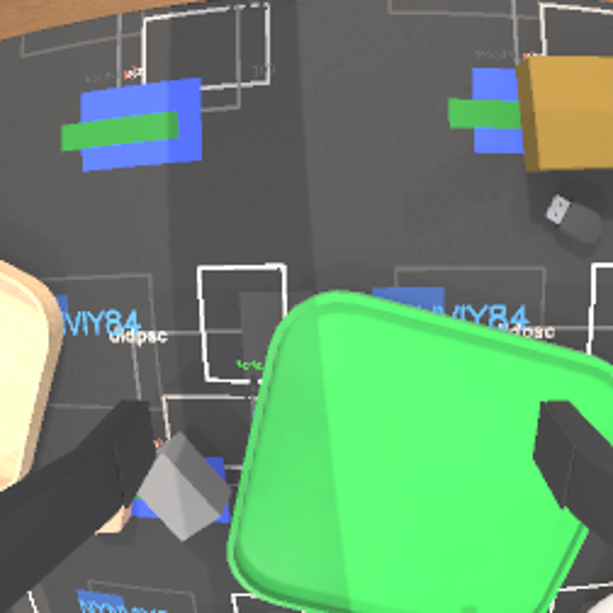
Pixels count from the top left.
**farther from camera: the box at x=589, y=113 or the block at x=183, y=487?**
the block

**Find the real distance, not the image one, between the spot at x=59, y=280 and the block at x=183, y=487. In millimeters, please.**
approximately 150 mm

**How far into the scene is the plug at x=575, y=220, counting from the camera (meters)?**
approximately 0.295 m

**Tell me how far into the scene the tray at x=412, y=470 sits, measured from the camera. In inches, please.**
approximately 13.4 in

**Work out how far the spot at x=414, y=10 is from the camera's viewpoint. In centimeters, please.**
approximately 29.3 cm

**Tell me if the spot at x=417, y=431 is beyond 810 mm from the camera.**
no

